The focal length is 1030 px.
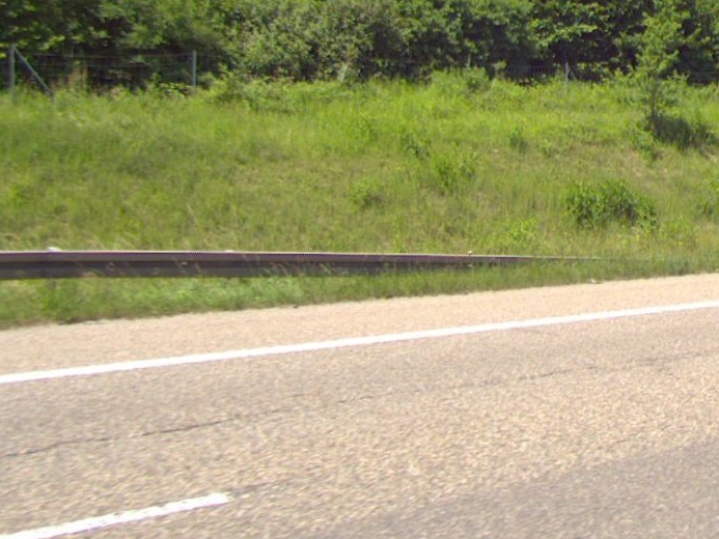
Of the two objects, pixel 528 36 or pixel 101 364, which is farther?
pixel 528 36

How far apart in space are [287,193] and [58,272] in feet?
21.0

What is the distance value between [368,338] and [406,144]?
10.9 m

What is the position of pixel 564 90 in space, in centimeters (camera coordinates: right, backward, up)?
(580, -2888, 490)

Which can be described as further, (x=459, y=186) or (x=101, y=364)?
(x=459, y=186)

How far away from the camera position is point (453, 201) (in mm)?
18974

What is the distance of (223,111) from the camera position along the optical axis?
79.2 ft

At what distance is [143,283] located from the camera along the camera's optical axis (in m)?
12.8

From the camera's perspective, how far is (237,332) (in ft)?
35.0

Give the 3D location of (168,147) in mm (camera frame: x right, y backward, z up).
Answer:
(-3114, -18441, 1997)

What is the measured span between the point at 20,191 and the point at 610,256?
8.74 m

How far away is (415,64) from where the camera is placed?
30274 mm

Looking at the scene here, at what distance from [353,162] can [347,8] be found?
1088 cm

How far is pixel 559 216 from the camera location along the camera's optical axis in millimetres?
19659

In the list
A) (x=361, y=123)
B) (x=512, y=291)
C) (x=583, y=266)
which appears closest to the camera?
(x=512, y=291)

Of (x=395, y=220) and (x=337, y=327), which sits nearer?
(x=337, y=327)

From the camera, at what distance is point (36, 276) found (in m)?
12.1

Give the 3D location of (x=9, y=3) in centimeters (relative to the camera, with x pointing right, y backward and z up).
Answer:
(-747, -2453, 568)

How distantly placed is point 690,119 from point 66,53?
15573mm

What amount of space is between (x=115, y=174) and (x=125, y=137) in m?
1.16

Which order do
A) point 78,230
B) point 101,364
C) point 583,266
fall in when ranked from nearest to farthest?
point 101,364 < point 583,266 < point 78,230

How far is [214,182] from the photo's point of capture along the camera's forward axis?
18.0 metres

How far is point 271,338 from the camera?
10175mm
